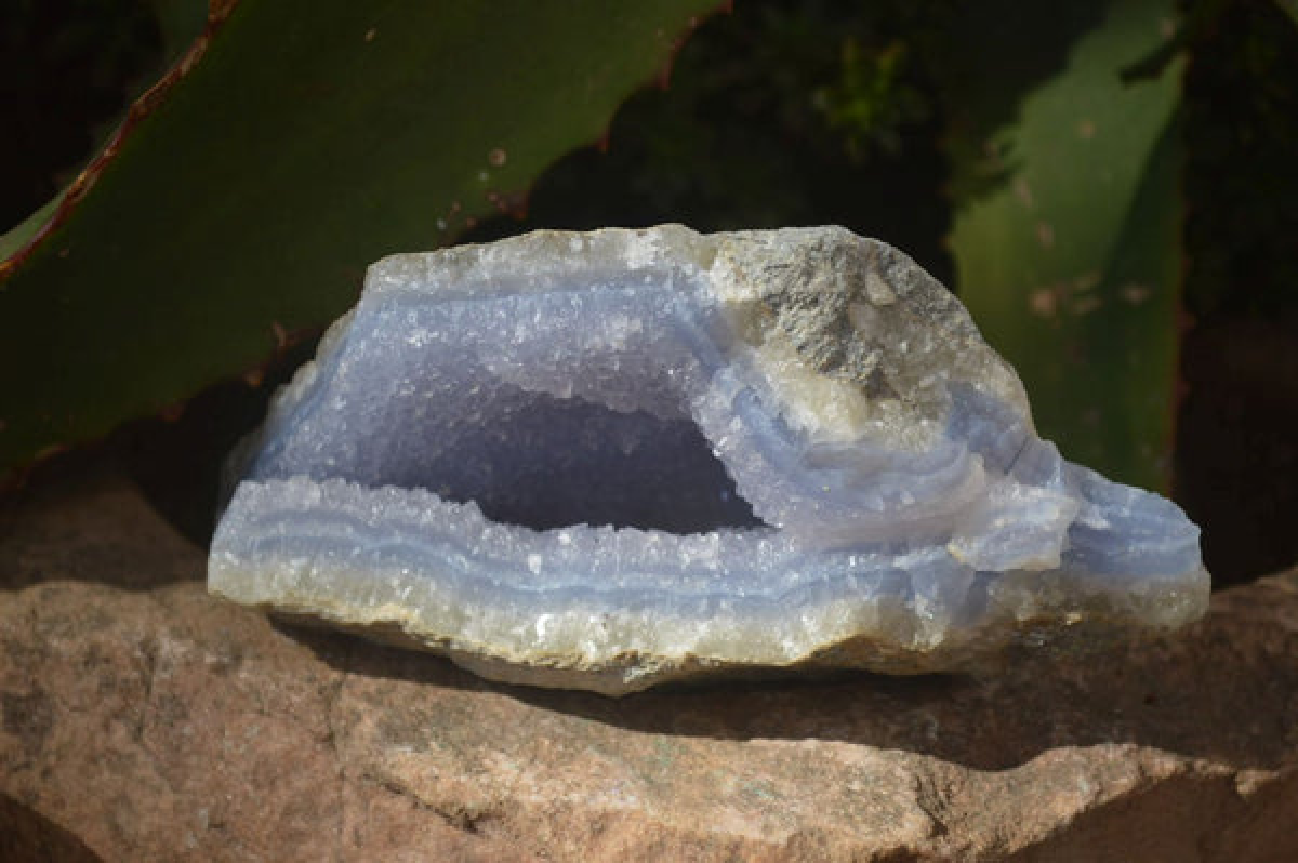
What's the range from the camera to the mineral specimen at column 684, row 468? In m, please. roughly 0.359 meters
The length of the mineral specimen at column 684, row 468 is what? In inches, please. roughly 5.1 inches
